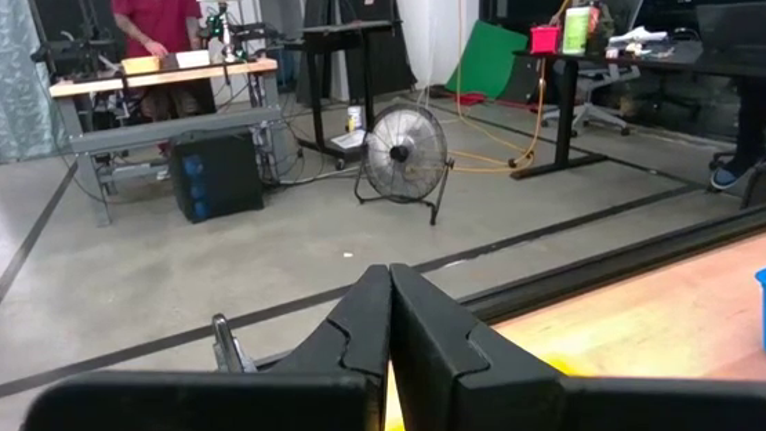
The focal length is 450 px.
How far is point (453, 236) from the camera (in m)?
2.157
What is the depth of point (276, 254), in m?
2.139
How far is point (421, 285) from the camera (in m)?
0.092
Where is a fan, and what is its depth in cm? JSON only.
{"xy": [405, 160], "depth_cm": 232.2}
